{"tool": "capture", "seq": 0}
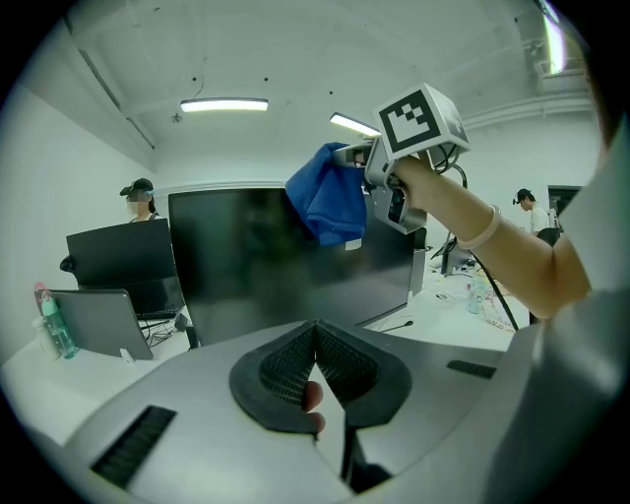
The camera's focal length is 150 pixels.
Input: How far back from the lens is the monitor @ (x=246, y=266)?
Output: That's 9.8 in.
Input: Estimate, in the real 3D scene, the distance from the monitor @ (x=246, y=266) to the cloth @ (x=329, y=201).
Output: Looks like 7.2 in.
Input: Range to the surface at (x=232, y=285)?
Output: Roughly 9.7 in.
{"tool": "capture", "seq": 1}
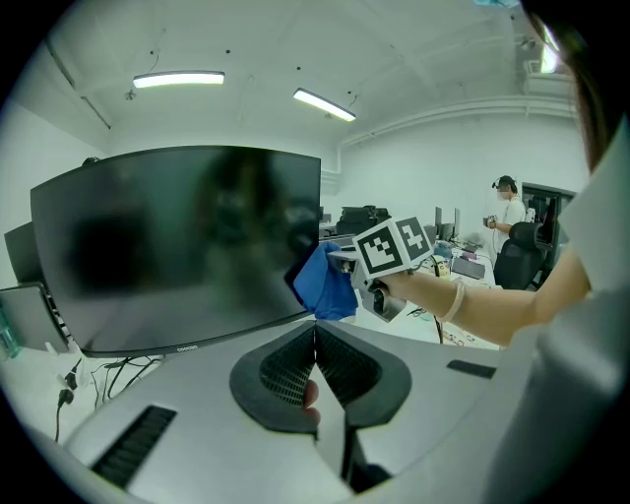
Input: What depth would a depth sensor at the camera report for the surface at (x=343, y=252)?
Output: Approximately 11.4 in.
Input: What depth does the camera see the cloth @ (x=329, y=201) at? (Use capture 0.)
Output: I'd estimate 9.4 in.
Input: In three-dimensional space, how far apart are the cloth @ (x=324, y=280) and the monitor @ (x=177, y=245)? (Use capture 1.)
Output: Looks like 10.4 in.
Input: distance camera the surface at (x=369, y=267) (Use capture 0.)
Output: The surface at (x=369, y=267) sits about 14.0 in away.
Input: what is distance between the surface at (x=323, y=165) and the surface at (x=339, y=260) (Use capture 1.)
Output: The distance is about 145.9 in.
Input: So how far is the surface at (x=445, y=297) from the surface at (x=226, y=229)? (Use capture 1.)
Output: It's about 13.5 in.
